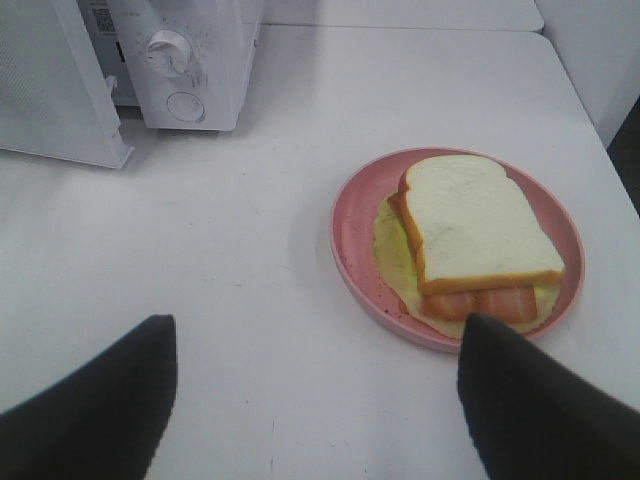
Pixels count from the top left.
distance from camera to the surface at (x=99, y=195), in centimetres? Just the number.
47.7
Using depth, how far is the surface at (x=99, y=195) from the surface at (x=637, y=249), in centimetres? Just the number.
49.1
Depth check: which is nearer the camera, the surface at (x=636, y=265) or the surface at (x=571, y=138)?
surface at (x=636, y=265)
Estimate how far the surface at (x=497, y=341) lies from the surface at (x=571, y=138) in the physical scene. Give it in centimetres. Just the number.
50.6
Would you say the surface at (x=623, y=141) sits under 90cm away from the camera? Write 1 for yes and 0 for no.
1
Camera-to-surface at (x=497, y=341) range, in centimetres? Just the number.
10.2
